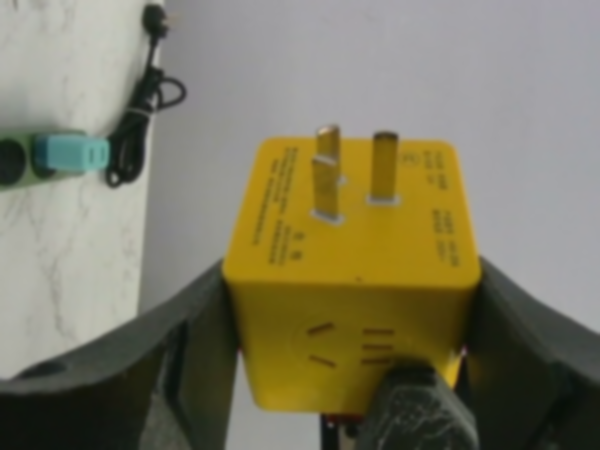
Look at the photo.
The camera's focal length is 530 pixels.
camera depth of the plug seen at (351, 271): 4.6 inches
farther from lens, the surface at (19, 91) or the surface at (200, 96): The surface at (200, 96)
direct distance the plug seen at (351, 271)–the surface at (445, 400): 1.7 inches
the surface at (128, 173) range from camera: 25.3 inches
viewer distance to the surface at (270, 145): 6.1 inches
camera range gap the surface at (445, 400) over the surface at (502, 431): 1.0 inches
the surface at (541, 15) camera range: 28.0 inches
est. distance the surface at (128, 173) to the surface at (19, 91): 6.9 inches
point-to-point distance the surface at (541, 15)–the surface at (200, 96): 20.0 inches
